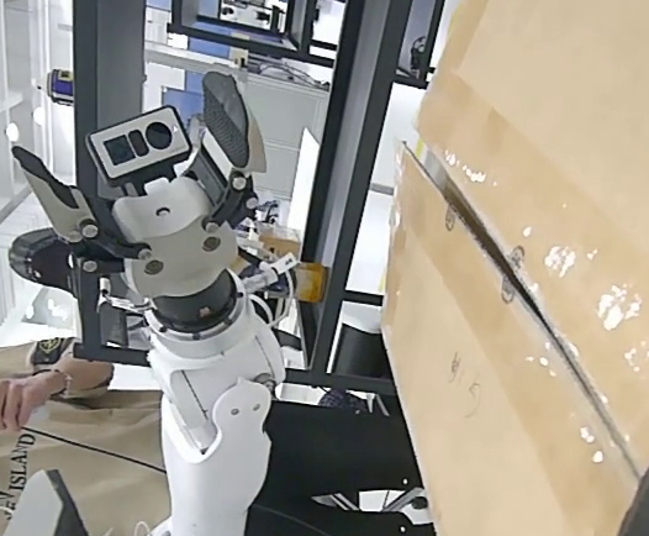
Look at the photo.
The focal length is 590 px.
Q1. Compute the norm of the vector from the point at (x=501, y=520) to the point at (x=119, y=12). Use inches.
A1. about 31.8 inches

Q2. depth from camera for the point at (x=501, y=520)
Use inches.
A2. about 7.0 inches

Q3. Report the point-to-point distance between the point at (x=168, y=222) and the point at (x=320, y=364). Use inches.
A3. about 24.9 inches

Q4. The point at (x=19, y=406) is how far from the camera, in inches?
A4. about 38.1 inches

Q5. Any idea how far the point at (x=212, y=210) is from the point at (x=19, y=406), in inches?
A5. about 30.1 inches

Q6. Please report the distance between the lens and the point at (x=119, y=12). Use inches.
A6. about 32.2 inches

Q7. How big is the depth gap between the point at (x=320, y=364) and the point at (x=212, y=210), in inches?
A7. about 23.2 inches

